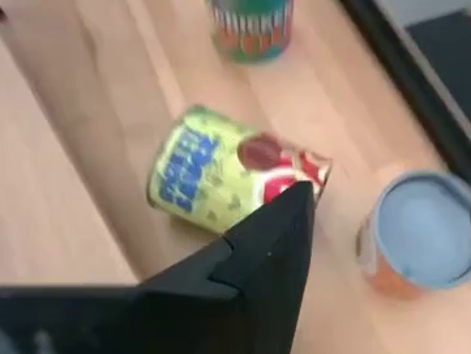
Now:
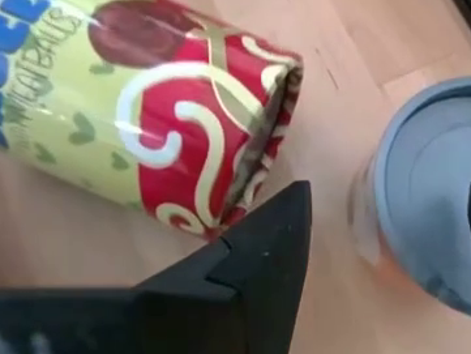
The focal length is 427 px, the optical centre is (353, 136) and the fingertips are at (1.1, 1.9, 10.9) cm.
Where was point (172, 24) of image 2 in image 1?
[273, 148]
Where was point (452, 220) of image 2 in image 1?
[415, 243]
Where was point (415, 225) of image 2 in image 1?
[398, 246]
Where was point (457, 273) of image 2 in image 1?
[425, 263]
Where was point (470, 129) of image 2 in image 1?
[423, 198]
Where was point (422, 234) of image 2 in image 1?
[400, 250]
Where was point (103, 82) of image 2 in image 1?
[246, 180]
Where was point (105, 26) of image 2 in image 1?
[244, 151]
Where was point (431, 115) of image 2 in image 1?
[403, 193]
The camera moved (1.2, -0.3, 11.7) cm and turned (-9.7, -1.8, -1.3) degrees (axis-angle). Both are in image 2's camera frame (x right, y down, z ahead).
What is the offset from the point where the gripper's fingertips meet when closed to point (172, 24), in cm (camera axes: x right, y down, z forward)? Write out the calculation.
Same point in image 1: (273, 148)
Lens distortion: small
Without the rotation = (273, 148) rotated by (9.7, 1.8, 1.3) degrees = (287, 74)
Parallax in x = 287 - 172 = 115 px
Pixels from centre = 287 - 353 = -66 px
Depth = (focal length × move right - pixels from centre × move ahead) / parallax = (427 × 1.2 - (-66) × 11.7) / 115 = (512.4 - (-772.2)) / 115 = 1284.6 / 115 = 11.2 cm
Right of the camera = (x - centre x) × depth / focal length = (172 - 353) × 11.2 / 427 = -4.7 cm
Down from the camera = (y - centre y) × depth / focal length = (24 - 136) × 11.2 / 427 = -2.9 cm
Offset = (right, down, depth) - fingertips = (-4.7, -2.9, 11.2) - (1.1, 1.9, 10.9) = (-5.8, -4.8, 0.3) cm
Between the fingers? no
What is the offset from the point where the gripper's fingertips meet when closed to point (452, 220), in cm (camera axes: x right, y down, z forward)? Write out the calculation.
Same point in image 1: (415, 243)
Lens distortion: small
Without the rotation = (415, 243) rotated by (9.7, 1.8, 1.3) degrees = (425, 170)
Parallax in y = 170 - 220 = -50 px
Pixels from centre = 170 - 136 = 34 px
Depth = (focal length × move down - pixels from centre × move ahead) / parallax = (427 × (-0.3) - 34 × 11.7) / (-50) = (-128.1 - 397.8) / (-50) = -525.9 / (-50) = 10.5 cm
Right of the camera = (x - centre x) × depth / focal length = (452 - 353) × 10.5 / 427 = 2.4 cm
Down from the camera = (y - centre y) × depth / focal length = (220 - 136) × 10.5 / 427 = 2.1 cm
Offset = (right, down, depth) - fingertips = (2.4, 2.1, 10.5) - (1.1, 1.9, 10.9) = (1.3, 0.2, -0.4) cm
Between the fingers? yes
